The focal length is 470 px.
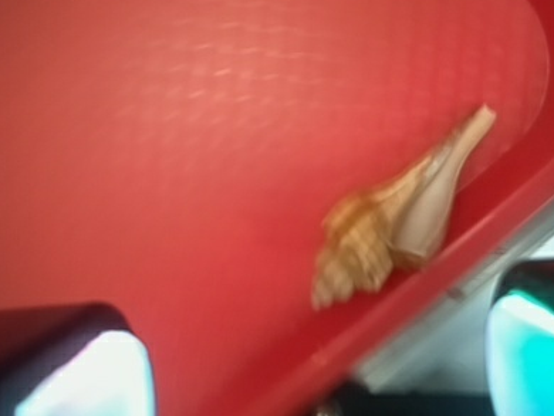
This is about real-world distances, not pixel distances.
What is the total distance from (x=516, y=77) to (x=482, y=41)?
0.02m

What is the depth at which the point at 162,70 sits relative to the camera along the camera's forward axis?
6.40 inches

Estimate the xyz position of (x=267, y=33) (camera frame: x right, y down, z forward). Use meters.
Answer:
(-0.004, -0.060, 0.159)

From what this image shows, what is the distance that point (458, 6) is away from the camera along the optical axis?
0.505 ft

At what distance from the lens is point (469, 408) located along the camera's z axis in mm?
154

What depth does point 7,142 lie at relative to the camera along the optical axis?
0.17 m

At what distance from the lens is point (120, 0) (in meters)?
0.16

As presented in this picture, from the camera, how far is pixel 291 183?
0.535ft

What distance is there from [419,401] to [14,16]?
194 mm

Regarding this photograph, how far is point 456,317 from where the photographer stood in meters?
0.16

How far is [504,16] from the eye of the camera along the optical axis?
0.15 m

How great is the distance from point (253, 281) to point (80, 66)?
0.317 ft

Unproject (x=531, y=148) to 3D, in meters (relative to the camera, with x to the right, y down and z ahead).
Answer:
(0.087, -0.020, 0.151)

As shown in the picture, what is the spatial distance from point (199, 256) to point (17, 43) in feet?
0.33

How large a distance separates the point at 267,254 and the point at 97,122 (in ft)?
0.25

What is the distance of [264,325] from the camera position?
16.7 cm

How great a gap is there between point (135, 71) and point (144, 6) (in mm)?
23

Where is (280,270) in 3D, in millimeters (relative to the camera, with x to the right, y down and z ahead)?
(1, 22, 166)
